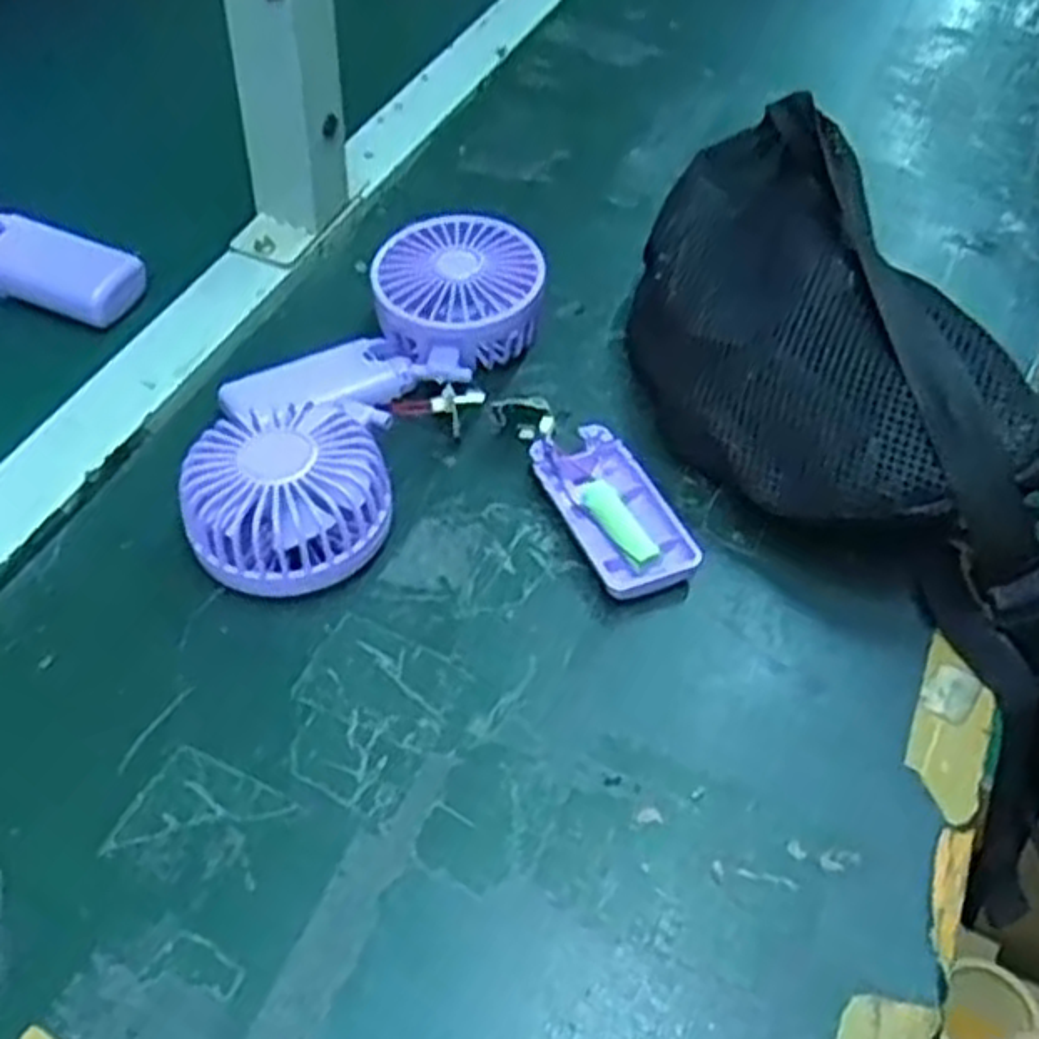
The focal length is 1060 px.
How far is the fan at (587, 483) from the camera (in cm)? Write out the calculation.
Edges: (423, 218), (626, 600)
Actual span ≈ 20.4 cm
Span in the image = sqrt((626 - 423)^2 + (600 - 218)^2) = 433 px
Depth = focal length * actual span / span in the image = 1060 * 20.4 / 433 = 49.9 cm
